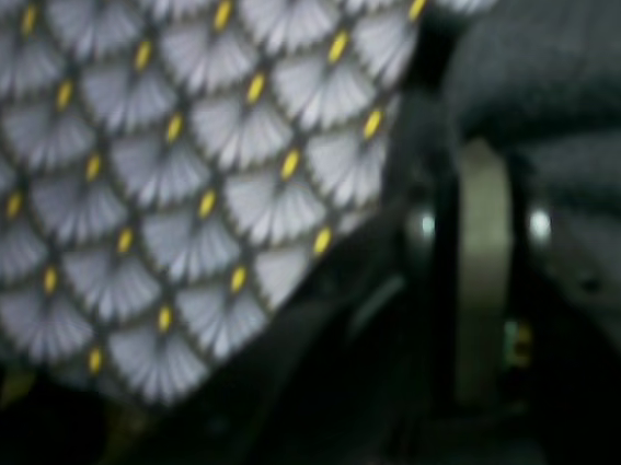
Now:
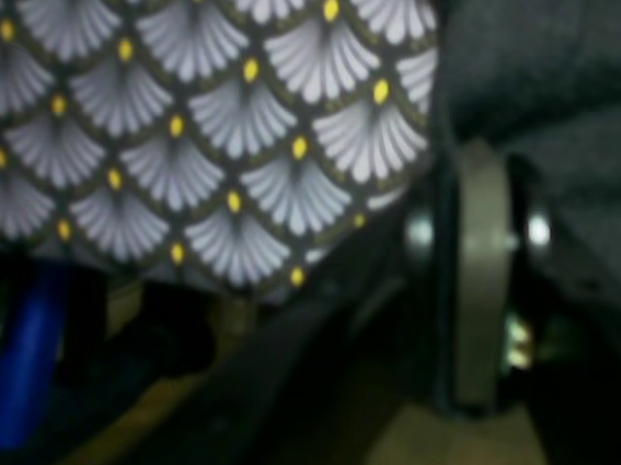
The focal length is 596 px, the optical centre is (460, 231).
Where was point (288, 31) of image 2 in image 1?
[245, 174]
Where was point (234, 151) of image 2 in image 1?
[173, 271]
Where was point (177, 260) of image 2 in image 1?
[93, 367]
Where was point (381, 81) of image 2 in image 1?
[320, 230]
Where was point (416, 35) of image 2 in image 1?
[357, 197]
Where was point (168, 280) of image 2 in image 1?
[77, 384]
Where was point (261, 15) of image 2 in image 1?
[223, 157]
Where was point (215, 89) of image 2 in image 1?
[167, 212]
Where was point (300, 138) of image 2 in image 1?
[237, 268]
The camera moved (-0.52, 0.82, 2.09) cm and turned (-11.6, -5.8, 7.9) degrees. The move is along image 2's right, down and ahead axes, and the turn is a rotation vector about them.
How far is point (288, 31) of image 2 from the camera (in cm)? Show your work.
Same point in image 1: (245, 174)
Lens distortion: small
Corrected for the turn = (245, 174) rotated by (11.6, 5.8, -7.9) degrees = (291, 79)
Disparity in y = 79 - 31 = 48 px
Pixels from centre = 79 - 231 = -152 px
Depth = (focal length * move down - pixels from centre * move ahead) / disparity = (596 * 0.82 - (-152) * 2.09) / 48 = (488.72 - (-317.68)) / 48 = 806.4 / 48 = 16.8 cm
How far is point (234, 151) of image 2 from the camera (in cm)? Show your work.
Same point in image 1: (173, 271)
Lens distortion: small
Corrected for the turn = (173, 271) rotated by (11.6, 5.8, -7.9) degrees = (244, 185)
Disparity in y = 185 - 151 = 34 px
Pixels from centre = 185 - 231 = -46 px
Depth = (focal length * move down - pixels from centre * move ahead) / disparity = (596 * 0.82 - (-46) * 2.09) / 34 = (488.72 - (-96.14)) / 34 = 584.86 / 34 = 17.2 cm
